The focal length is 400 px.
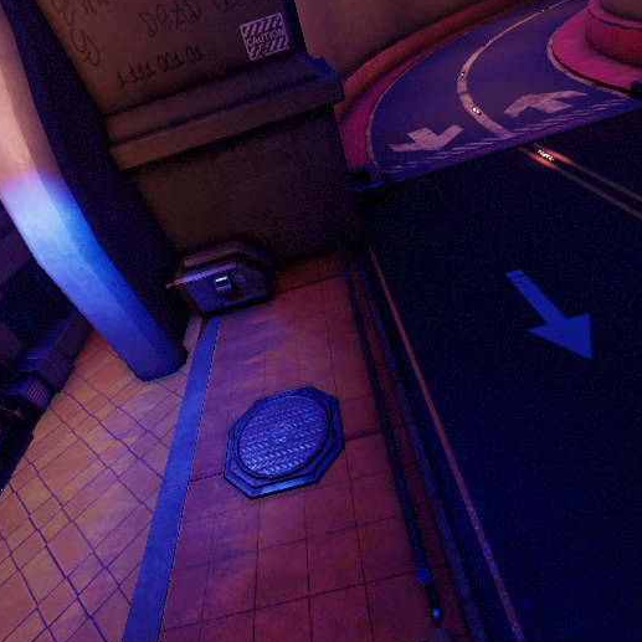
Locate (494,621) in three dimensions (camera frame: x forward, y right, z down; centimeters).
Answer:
(401, 192, 331)

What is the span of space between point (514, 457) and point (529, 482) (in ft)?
1.33

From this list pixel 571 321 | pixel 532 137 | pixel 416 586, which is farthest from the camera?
pixel 532 137

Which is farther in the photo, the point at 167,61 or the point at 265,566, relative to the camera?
the point at 167,61

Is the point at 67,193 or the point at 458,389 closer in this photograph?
the point at 458,389

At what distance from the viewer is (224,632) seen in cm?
459

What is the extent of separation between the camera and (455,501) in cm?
516

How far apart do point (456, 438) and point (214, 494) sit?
389 cm

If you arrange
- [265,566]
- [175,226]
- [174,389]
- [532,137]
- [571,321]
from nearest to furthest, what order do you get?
[265,566]
[571,321]
[174,389]
[175,226]
[532,137]

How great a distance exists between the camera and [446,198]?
12386 mm

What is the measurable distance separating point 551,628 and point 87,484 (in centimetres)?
737

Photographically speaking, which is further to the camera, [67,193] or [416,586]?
[67,193]

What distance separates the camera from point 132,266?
8.77m

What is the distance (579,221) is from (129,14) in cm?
1067

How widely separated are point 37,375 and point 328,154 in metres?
8.48

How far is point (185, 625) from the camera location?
4794mm

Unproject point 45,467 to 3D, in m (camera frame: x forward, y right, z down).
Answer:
(7.82, -5.28, 2.86)

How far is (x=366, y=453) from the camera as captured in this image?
5.93 metres

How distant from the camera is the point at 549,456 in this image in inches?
206

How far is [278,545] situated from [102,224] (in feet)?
22.3

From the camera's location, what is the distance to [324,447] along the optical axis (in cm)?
614

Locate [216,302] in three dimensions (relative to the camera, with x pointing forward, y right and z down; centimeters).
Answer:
(1001, -252, -42)

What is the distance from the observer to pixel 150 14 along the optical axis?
8.64m
